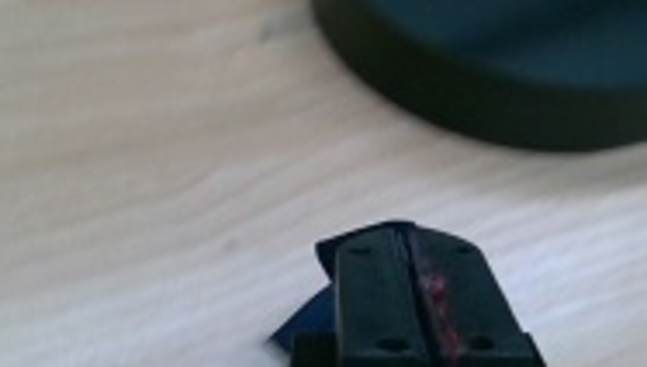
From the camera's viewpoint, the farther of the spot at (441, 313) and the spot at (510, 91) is the spot at (510, 91).
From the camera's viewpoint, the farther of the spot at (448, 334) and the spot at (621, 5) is the spot at (621, 5).
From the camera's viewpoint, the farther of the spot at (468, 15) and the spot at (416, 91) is the spot at (468, 15).
